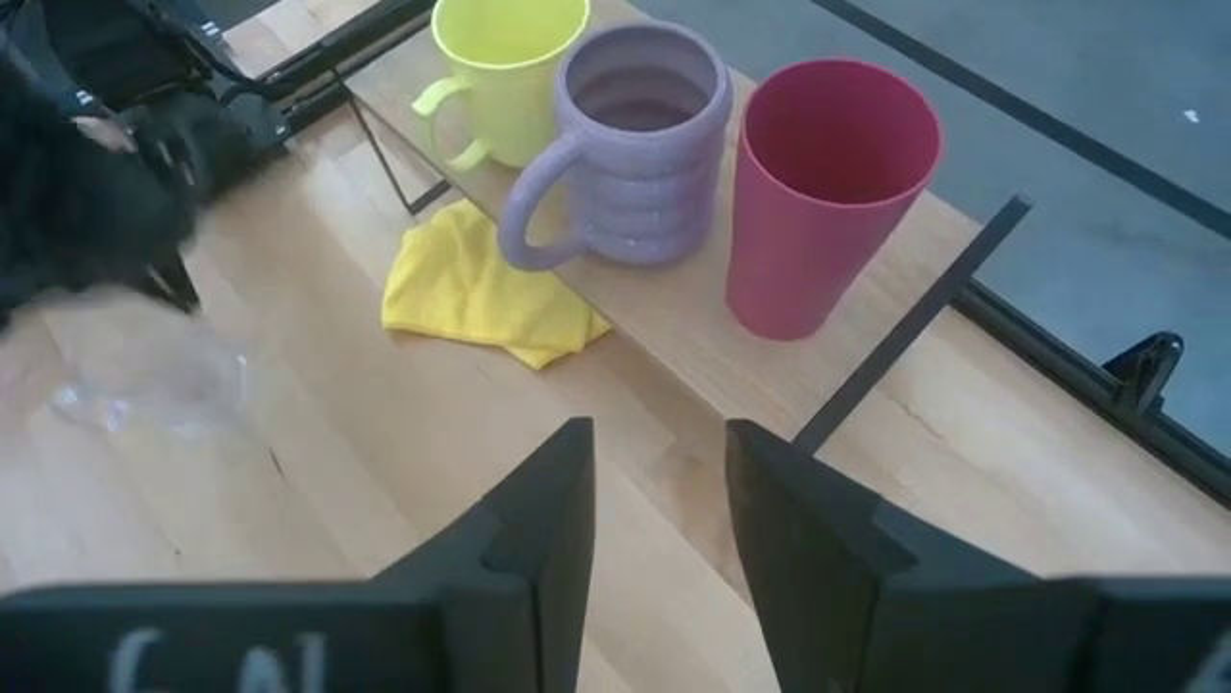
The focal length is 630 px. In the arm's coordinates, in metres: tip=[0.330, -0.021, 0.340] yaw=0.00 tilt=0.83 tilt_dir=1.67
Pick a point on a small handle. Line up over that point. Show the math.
Small handle: at (447, 87)
Going straight down, the gripper lands at: (687, 610)
Offset right in the picture ≈ -0.116 m
Offset up in the picture ≈ 0.243 m
Picture right, in the arm's axes = (cos(yaw), sin(yaw)) = (cos(0.00), sin(0.00)) = (1.000, 0.000)
Picture up, in the arm's axes = (-sin(yaw), cos(yaw)) = (0.000, 1.000)
Move = offset right · picture right + offset up · picture up = -0.116 · (1.000, 0.000) + 0.243 · (0.000, 1.000) = (-0.116, 0.243) m
New position = tip + move = (0.330, -0.021) + (-0.116, 0.243) = (0.214, 0.222) m
Distance to move = √((-0.116)² + 0.243²) = 0.269 m
Lined up before moving (within 0.02 m)? 0.269 ≥ 0.02, so no
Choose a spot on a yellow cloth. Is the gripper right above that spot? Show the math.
Yellow cloth: at (458, 297)
Going straight down, the gripper lands at: (687, 610)
Offset right in the picture ≈ -0.177 m
Offset up in the picture ≈ 0.239 m
Picture right, in the arm's axes = (cos(yaw), sin(yaw)) = (cos(0.00), sin(0.00)) = (1.000, 0.000)
Picture up, in the arm's axes = (-sin(yaw), cos(yaw)) = (0.000, 1.000)
Move = offset right · picture right + offset up · picture up = -0.177 · (1.000, 0.000) + 0.239 · (0.000, 1.000) = (-0.177, 0.239) m
New position = tip + move = (0.330, -0.021) + (-0.177, 0.239) = (0.153, 0.218) m
Distance to move = √((-0.177)² + 0.239²) = 0.297 m
Lined up (within 0.02 m)? 0.297 ≥ 0.02, so no
